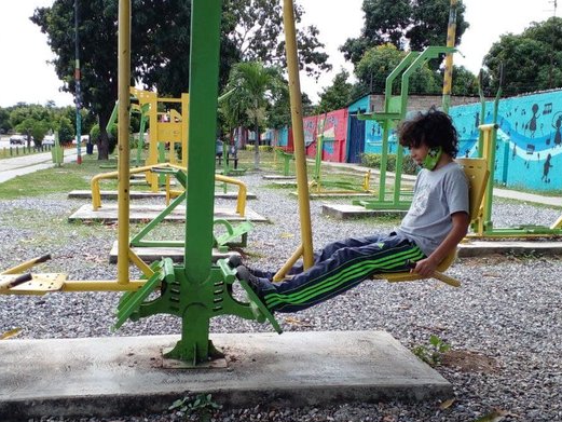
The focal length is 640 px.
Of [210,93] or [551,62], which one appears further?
[551,62]

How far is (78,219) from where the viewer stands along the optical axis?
8.24 m

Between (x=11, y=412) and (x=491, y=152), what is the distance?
550 centimetres

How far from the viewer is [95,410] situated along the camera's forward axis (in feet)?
8.52

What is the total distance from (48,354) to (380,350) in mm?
1667

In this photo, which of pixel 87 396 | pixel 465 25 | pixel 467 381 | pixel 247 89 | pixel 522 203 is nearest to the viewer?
pixel 87 396

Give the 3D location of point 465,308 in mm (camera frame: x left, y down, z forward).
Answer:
(-1326, 703, 4695)

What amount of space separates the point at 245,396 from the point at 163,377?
1.27 ft

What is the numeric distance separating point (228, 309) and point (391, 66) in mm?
30987

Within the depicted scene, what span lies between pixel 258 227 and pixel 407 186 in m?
8.56

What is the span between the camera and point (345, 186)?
588 inches

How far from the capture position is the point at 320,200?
1237 centimetres

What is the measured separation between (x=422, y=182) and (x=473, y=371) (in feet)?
3.35

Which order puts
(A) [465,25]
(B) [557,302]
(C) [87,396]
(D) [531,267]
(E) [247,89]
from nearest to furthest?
(C) [87,396]
(B) [557,302]
(D) [531,267]
(E) [247,89]
(A) [465,25]

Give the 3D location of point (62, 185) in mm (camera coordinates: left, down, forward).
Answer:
(5056, -601, 14581)

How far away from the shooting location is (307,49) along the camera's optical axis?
135 feet

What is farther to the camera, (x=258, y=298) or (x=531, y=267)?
(x=531, y=267)

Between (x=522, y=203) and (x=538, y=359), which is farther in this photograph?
(x=522, y=203)

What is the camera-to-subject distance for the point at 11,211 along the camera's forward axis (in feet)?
31.1

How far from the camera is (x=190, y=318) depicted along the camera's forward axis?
113 inches

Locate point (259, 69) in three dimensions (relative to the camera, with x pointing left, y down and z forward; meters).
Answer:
(0.76, -4.89, 22.50)

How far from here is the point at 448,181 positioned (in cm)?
304

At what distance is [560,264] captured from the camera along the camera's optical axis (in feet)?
21.0
